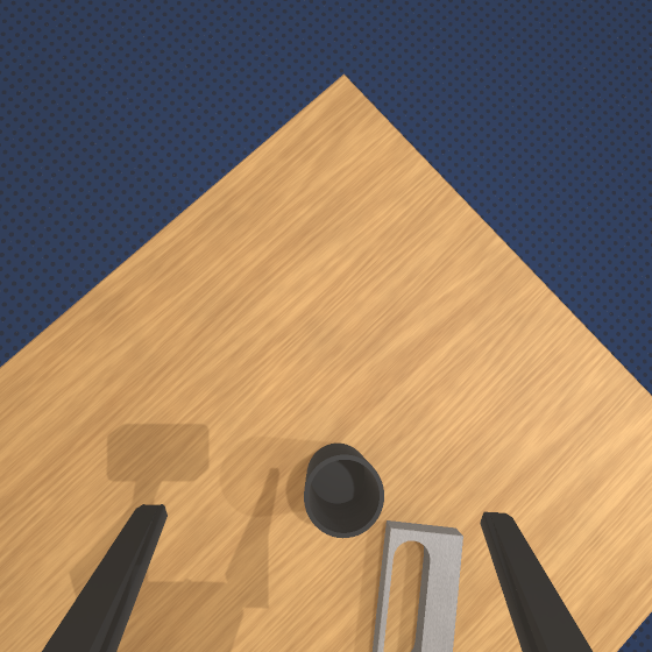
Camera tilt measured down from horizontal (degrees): 84
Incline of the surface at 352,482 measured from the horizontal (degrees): 0
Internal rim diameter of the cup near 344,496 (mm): 55
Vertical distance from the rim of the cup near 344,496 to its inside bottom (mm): 58
